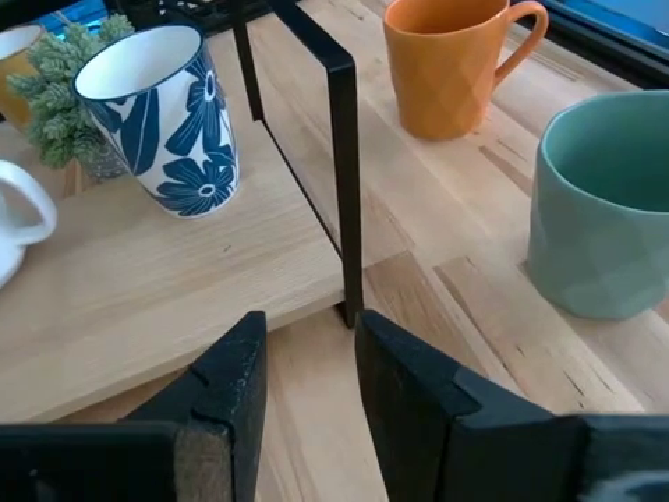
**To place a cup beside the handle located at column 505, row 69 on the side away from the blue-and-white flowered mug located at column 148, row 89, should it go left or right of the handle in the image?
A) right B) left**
A

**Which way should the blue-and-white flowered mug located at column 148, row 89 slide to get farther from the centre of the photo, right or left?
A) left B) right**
A

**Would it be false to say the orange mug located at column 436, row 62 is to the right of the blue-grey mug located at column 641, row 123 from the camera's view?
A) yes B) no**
A

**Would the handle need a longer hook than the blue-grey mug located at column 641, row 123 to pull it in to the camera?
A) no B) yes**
B

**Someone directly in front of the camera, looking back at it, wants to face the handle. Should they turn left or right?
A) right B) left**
B

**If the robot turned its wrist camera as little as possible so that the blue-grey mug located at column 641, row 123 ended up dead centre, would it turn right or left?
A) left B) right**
B

